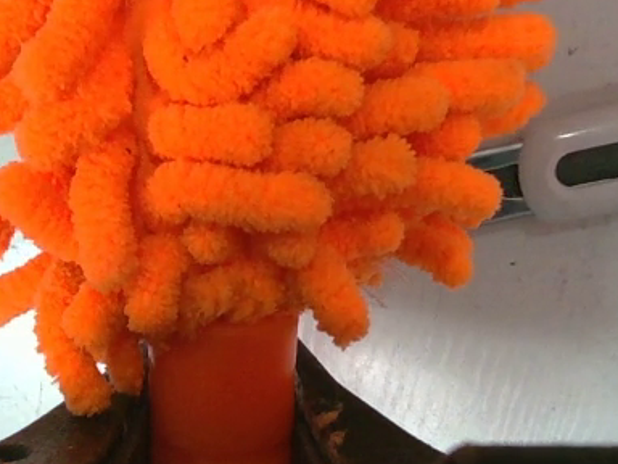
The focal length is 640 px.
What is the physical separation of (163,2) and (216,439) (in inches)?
2.46

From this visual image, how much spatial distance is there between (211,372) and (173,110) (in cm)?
3.9

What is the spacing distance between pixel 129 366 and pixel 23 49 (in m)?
0.048

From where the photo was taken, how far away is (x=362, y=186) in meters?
0.089

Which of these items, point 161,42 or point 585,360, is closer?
point 161,42

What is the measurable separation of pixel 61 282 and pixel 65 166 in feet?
0.058

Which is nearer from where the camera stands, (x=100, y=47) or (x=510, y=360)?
(x=100, y=47)

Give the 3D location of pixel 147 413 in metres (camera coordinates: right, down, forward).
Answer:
(-0.026, 0.029, 0.099)

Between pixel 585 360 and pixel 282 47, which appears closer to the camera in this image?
pixel 282 47

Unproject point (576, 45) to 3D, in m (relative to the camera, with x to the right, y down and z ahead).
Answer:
(0.070, -0.049, 0.180)

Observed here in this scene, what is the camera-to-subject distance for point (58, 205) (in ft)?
0.276

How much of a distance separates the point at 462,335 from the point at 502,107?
0.113 metres

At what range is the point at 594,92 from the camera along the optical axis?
0.597 ft

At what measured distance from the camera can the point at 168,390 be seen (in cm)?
9.5

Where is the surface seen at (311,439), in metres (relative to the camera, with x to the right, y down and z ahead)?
(0.000, 0.030, 0.091)

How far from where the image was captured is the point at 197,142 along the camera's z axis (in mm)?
80

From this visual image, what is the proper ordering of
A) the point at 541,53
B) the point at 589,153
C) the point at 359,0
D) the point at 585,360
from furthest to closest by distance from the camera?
the point at 585,360
the point at 589,153
the point at 541,53
the point at 359,0

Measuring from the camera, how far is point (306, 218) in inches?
3.25

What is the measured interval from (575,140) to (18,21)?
0.465ft

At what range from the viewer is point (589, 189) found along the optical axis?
0.575 feet

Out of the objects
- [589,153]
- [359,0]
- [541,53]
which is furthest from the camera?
[589,153]

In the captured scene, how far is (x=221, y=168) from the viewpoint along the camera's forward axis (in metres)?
0.081

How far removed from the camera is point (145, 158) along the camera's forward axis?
8.5cm
